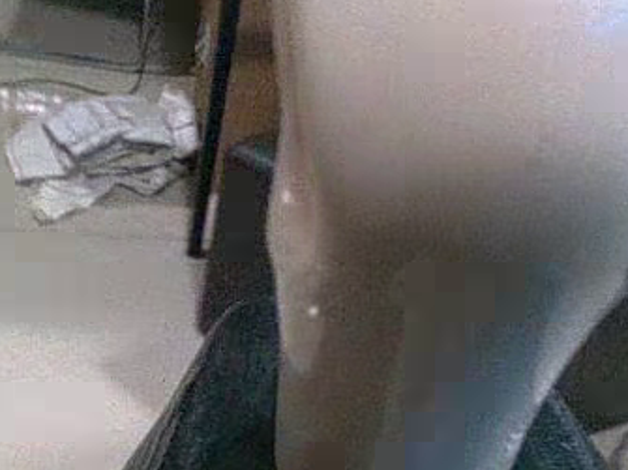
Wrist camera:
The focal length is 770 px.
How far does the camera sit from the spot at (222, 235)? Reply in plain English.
89.5 cm from the camera.
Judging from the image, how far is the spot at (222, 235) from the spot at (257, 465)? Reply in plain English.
Close to 84.0 cm.
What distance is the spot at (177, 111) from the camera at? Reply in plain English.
124.5 cm or so.
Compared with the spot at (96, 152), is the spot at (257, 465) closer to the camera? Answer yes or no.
yes
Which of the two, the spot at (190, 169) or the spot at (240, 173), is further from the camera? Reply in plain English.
The spot at (190, 169) sits farther back.
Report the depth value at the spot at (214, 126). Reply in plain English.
It's roughly 101.8 cm from the lens.
